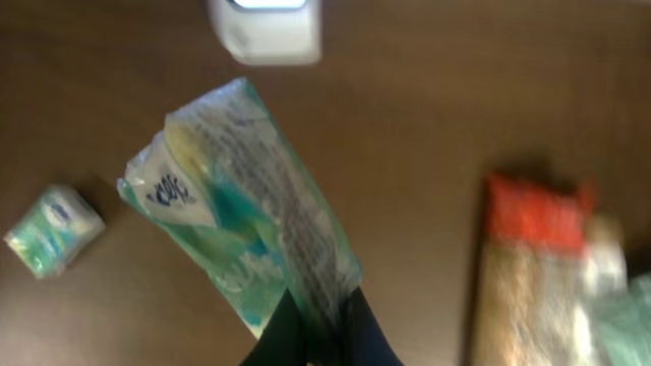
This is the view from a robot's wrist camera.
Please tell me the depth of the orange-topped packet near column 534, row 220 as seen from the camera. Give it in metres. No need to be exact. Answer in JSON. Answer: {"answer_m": 0.29}
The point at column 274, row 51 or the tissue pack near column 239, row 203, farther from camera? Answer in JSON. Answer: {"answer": "point at column 274, row 51"}
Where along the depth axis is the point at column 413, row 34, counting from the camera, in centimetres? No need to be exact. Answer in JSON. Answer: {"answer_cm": 34}
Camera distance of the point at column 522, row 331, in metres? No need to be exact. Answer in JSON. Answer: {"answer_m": 0.29}
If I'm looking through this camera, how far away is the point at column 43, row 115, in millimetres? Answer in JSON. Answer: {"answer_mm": 346}
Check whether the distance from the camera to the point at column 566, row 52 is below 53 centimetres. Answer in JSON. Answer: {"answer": true}
